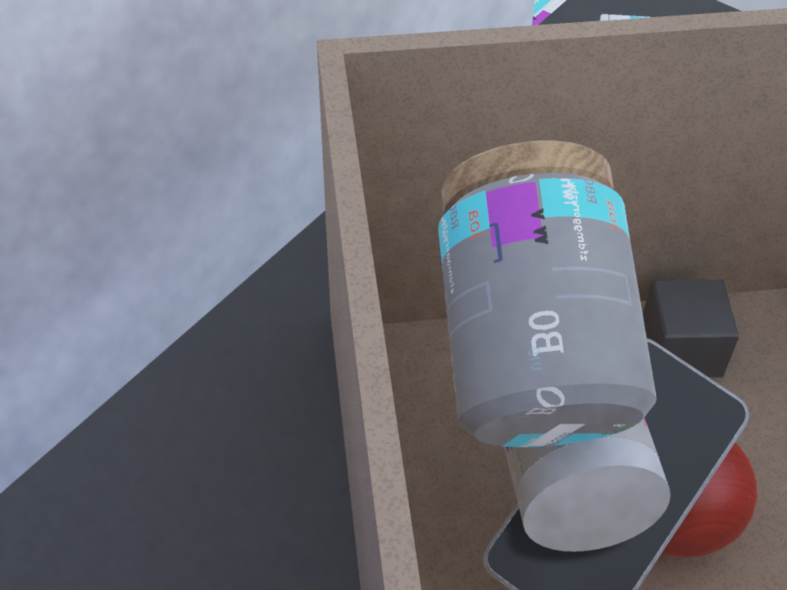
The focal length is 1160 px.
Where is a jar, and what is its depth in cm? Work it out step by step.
Position in the image: (542, 297)
Endpoints: (516, 143), (562, 444)
Size in the image = √((562 - 516)² + (444 - 143)²) = 304 px
Actual size ≈ 12.8 cm
Distance = focal length × actual size / size in the image = 1160 × 12.8 / 304 = 48.8 cm
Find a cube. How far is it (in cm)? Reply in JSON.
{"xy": [693, 323], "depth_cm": 68.0}
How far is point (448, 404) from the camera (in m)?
0.695
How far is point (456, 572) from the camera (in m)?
0.625
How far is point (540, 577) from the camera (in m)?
0.564
